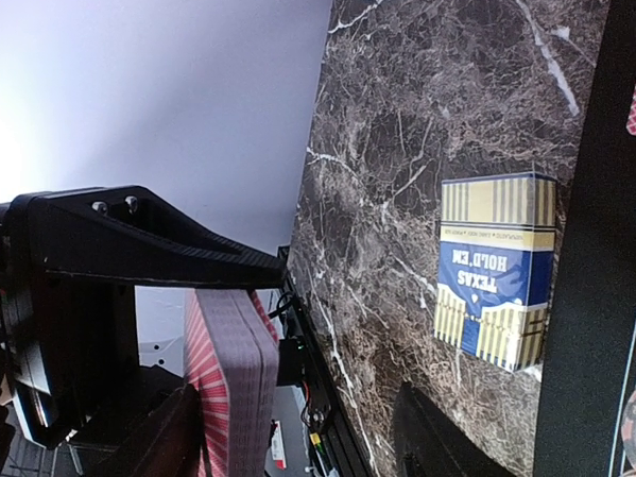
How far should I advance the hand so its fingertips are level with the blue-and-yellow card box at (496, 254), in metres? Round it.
0.07 metres
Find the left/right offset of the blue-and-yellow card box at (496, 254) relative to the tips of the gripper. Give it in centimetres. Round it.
9 centimetres right
